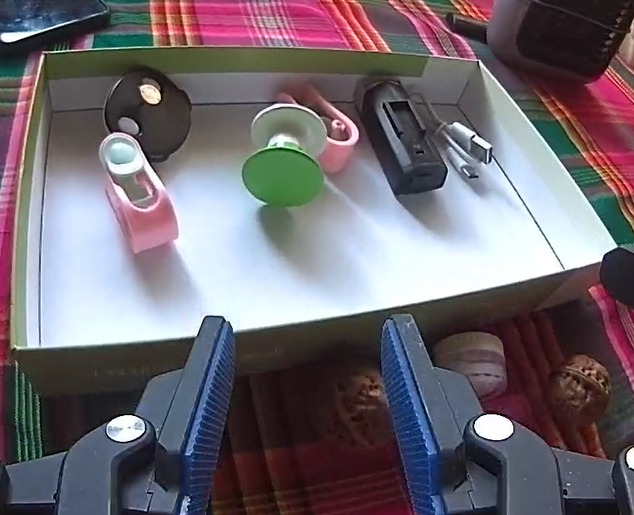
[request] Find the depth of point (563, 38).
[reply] roughly 0.330m
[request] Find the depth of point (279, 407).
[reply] roughly 0.171m
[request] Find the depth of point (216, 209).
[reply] roughly 0.210m
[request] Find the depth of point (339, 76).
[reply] roughly 0.257m
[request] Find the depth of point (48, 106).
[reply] roughly 0.206m
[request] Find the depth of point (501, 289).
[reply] roughly 0.179m
